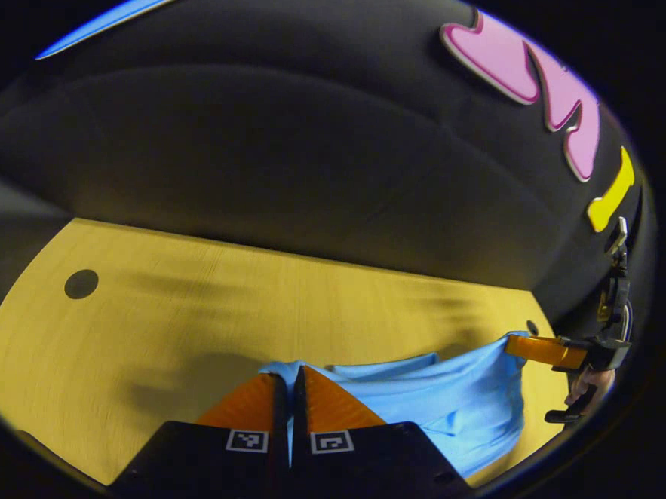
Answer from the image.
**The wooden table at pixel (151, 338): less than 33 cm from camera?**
yes

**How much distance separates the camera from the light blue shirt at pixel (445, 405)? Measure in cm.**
20.7 cm

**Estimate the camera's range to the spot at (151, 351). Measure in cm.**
16.7 cm

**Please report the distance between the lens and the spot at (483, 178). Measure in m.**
0.209 m

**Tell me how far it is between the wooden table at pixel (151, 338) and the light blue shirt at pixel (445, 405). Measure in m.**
0.345 m

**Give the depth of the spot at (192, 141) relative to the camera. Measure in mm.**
164 mm

